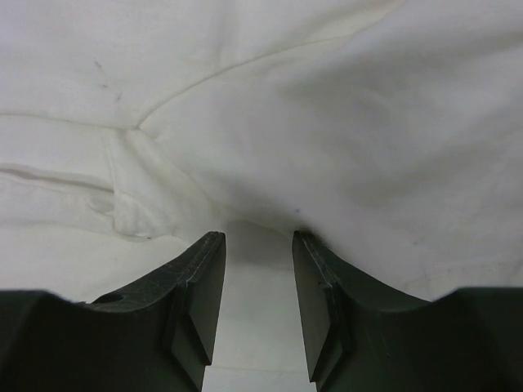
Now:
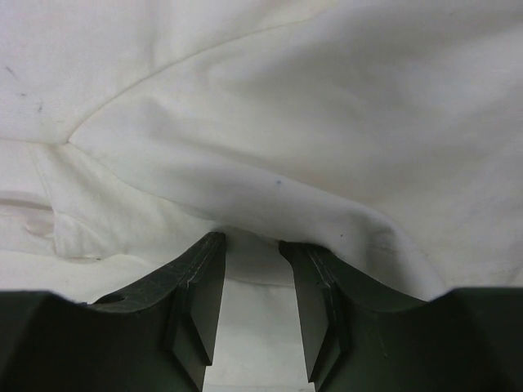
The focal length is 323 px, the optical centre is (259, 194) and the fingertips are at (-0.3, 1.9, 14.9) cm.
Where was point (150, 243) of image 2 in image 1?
[196, 226]
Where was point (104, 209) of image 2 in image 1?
[159, 191]
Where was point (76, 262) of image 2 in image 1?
[129, 240]
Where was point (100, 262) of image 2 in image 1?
[150, 241]
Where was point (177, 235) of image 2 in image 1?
[220, 220]
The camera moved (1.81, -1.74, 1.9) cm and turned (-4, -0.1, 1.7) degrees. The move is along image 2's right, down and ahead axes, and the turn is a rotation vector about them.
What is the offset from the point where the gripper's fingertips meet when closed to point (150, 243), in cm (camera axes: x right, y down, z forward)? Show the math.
Match in image 1: (196, 226)
Lens distortion: small
Without the rotation = (196, 226) rotated by (4, 0.1, -1.7) degrees = (198, 205)
Disparity in x = 198 − 150 = 48 px
Pixels from centre = 198 − 259 = -61 px
Depth = (focal length × move right − pixels from centre × move ahead) ÷ disparity = (323 × 1.81 − (-61) × 1.9) ÷ 48 = (584.63 − (-115.9)) ÷ 48 = 700.53 ÷ 48 = 14.6 cm
Right of the camera = (x − centre x) × depth ÷ focal length = (150 − 259) × 14.6 ÷ 323 = -4.9 cm
Down from the camera = (y − centre y) × depth ÷ focal length = (243 − 194) × 14.6 ÷ 323 = 2.2 cm
From the fingertips = (right, down, depth) − fingertips = (-4.9, 2.2, 14.6) − (-0.3, 1.9, 14.9) = (-4.6, 0.3, -0.3) cm
Would closing now pinch that exact spot? maybe
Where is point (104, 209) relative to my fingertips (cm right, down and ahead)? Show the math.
Match in image 1: (159, 191)
Lens distortion: small
Without the rotation = (159, 191) rotated by (4, 0.1, -1.7) degrees = (159, 171)
Disparity in x = 159 − 104 = 55 px
Pixels from centre = 159 − 259 = -100 px
Depth = (focal length × move right − pixels from centre × move ahead) ÷ disparity = (323 × 1.81 − (-100) × 1.9) ÷ 55 = (584.63 − (-190)) ÷ 55 = 774.63 ÷ 55 = 14.1 cm
Right of the camera = (x − centre x) × depth ÷ focal length = (104 − 259) × 14.1 ÷ 323 = -6.8 cm
Down from the camera = (y − centre y) × depth ÷ focal length = (209 − 194) × 14.1 ÷ 323 = 0.7 cm
From the fingertips = (right, down, depth) − fingertips = (-6.8, 0.7, 14.1) − (-0.3, 1.9, 14.9) = (-6.5, -1.2, -0.8) cm
Would closing now pinch that exact spot? no
